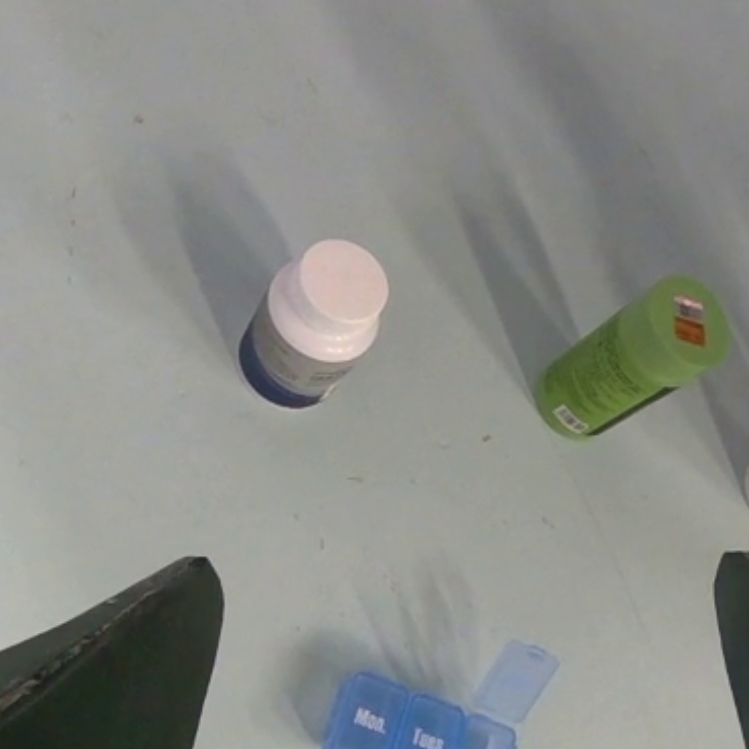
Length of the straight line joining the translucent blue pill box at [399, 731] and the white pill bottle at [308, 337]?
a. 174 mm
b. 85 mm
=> a. 174 mm
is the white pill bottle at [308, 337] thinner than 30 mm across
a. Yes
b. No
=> b. No
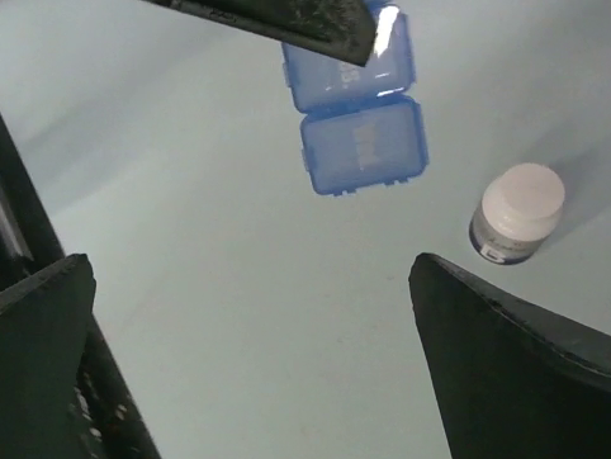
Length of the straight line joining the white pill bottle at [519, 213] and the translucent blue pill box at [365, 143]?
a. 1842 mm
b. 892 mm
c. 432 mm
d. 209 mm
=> d. 209 mm
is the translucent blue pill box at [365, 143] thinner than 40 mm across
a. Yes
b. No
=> a. Yes
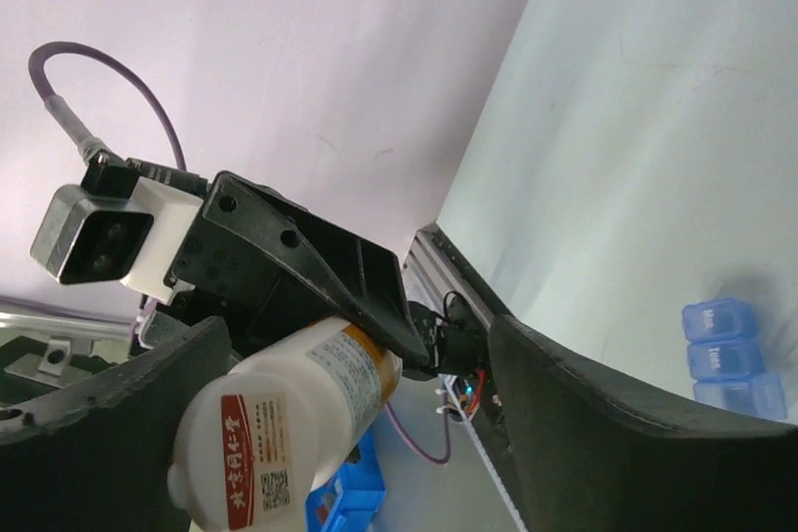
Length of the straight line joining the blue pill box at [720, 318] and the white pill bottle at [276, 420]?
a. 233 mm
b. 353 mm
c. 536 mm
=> b. 353 mm
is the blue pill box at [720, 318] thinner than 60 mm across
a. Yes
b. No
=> a. Yes
